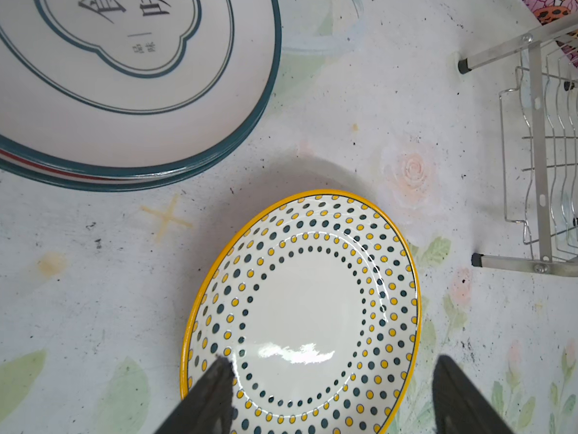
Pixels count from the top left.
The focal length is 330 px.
To get to the dotted plate at (x=305, y=306), must the top plate at (x=120, y=1) move right or left in the picture?
(1) right (2) left

(1)

So if the arm pushes the gripper 6 cm forward, do the fingertips end up past the dotted plate at (x=305, y=306) or not?
(1) Yes (2) No

(2)

would the top plate at (x=120, y=1) travel farther from the camera or closer to it on its way to the dotted plate at (x=305, y=306)?
(1) farther (2) closer

(1)

To head to the top plate at (x=120, y=1), should the dotted plate at (x=305, y=306) move down or up in the image?
(1) down (2) up

(2)

